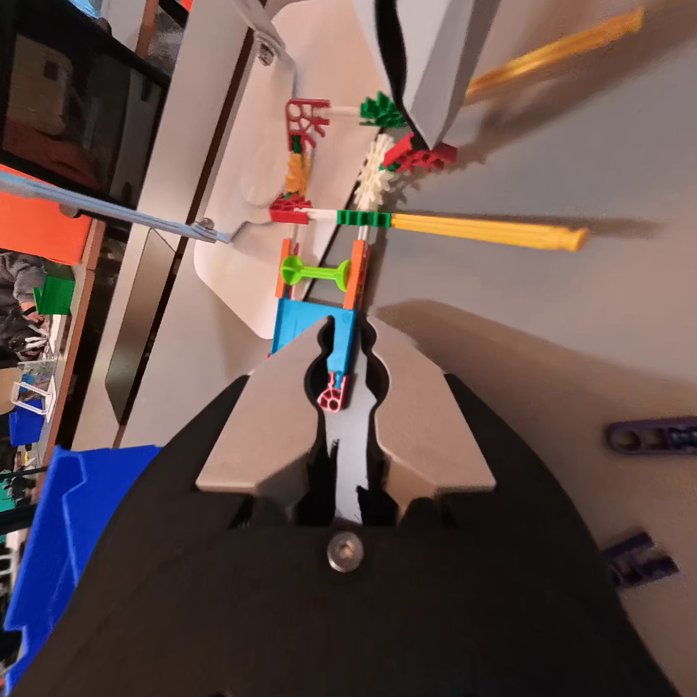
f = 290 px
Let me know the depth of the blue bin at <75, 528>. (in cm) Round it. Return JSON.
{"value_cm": 14}
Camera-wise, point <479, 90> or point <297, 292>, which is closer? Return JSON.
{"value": "point <479, 90>"}
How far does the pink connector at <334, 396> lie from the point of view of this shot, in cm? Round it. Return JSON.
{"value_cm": 17}
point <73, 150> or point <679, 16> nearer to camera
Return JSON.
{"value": "point <679, 16>"}
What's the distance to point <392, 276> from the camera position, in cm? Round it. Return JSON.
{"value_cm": 16}
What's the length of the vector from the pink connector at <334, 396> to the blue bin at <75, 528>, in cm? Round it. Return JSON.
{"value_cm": 14}
